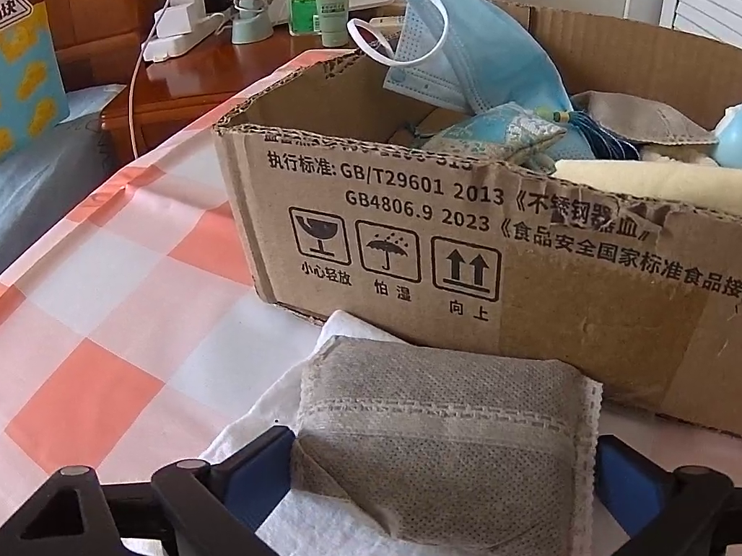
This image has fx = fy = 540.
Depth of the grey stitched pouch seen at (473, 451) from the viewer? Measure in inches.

~5.0 in.

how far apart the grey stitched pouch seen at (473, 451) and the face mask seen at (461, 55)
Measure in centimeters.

~18.8 cm.

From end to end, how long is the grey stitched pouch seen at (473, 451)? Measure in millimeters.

~76 mm.

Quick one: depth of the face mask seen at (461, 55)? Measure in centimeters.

~23.3 cm.

